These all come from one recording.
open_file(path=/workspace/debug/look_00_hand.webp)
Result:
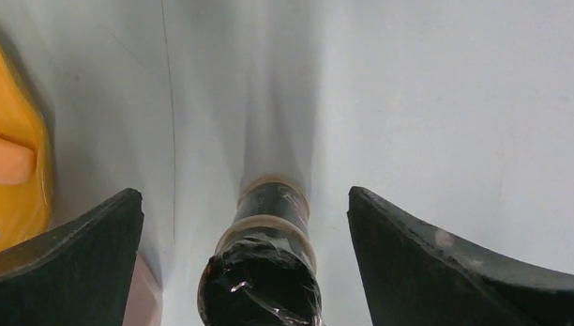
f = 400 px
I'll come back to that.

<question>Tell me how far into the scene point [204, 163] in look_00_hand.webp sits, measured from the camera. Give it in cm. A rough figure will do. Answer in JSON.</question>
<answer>{"result_cm": 23}</answer>
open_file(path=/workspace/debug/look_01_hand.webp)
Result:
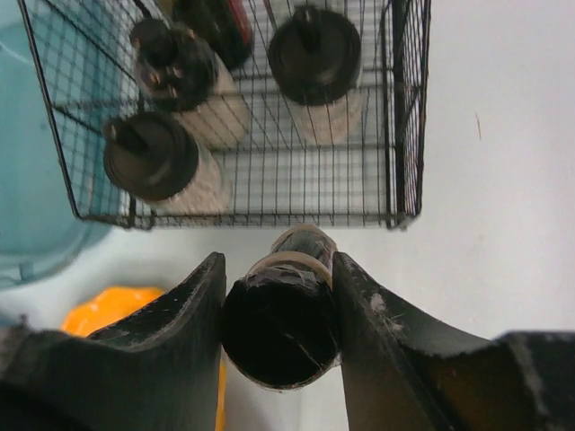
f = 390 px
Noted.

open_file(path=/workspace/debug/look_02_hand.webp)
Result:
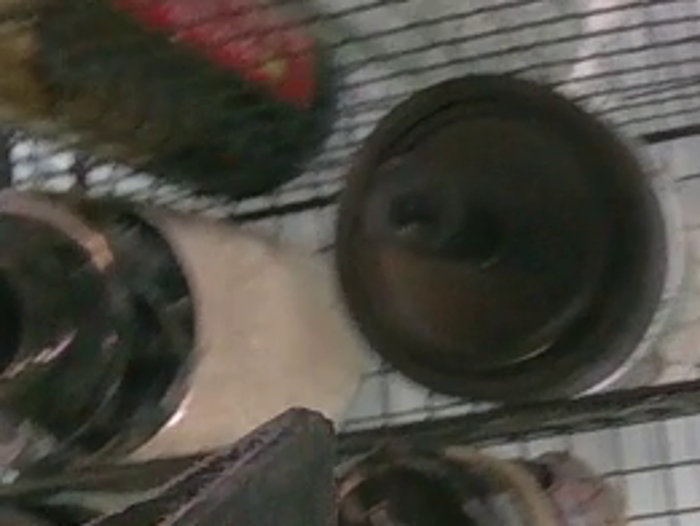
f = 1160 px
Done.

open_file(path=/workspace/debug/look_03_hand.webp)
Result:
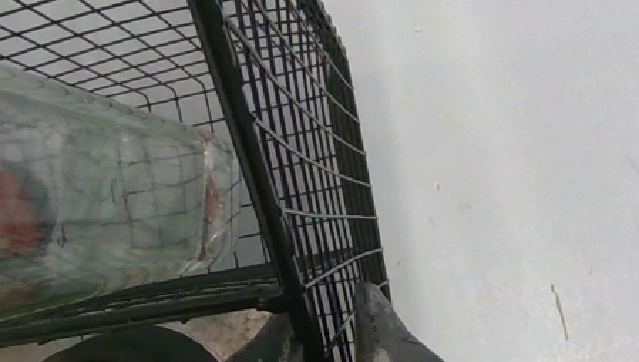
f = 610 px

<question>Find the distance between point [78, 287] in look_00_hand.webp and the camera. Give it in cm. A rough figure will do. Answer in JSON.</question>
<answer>{"result_cm": 9}</answer>
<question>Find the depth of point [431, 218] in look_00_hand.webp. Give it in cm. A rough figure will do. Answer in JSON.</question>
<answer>{"result_cm": 24}</answer>
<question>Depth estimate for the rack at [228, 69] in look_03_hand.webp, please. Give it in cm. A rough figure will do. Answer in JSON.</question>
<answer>{"result_cm": 10}</answer>
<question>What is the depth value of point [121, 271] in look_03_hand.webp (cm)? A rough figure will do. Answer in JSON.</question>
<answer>{"result_cm": 19}</answer>
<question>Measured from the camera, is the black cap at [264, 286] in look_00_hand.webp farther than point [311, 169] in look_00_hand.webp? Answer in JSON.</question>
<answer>{"result": false}</answer>
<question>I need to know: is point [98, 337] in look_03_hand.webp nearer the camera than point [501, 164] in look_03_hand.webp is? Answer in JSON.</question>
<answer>{"result": true}</answer>
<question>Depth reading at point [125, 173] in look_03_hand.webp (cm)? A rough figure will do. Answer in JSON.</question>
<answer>{"result_cm": 19}</answer>
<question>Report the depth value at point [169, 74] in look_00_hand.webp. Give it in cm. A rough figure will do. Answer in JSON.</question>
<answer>{"result_cm": 22}</answer>
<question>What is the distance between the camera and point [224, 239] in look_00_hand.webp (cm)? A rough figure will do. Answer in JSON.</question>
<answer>{"result_cm": 15}</answer>
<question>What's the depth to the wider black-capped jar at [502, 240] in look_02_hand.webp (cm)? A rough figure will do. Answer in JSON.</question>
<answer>{"result_cm": 21}</answer>
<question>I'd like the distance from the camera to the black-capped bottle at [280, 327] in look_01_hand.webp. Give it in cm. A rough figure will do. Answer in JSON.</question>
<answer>{"result_cm": 12}</answer>
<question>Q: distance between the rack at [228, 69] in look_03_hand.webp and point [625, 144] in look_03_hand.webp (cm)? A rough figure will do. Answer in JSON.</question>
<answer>{"result_cm": 23}</answer>
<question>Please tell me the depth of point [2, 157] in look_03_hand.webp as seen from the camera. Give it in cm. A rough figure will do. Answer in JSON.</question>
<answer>{"result_cm": 15}</answer>
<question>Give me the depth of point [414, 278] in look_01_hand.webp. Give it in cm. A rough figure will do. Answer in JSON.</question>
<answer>{"result_cm": 36}</answer>
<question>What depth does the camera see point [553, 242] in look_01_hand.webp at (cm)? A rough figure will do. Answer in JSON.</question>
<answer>{"result_cm": 34}</answer>
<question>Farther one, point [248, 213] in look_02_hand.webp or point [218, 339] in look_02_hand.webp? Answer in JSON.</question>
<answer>{"result": "point [248, 213] in look_02_hand.webp"}</answer>
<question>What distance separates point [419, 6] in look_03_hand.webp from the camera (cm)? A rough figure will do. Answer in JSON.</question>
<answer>{"result_cm": 29}</answer>
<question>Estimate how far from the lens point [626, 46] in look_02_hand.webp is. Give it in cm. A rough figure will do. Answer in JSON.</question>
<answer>{"result_cm": 35}</answer>
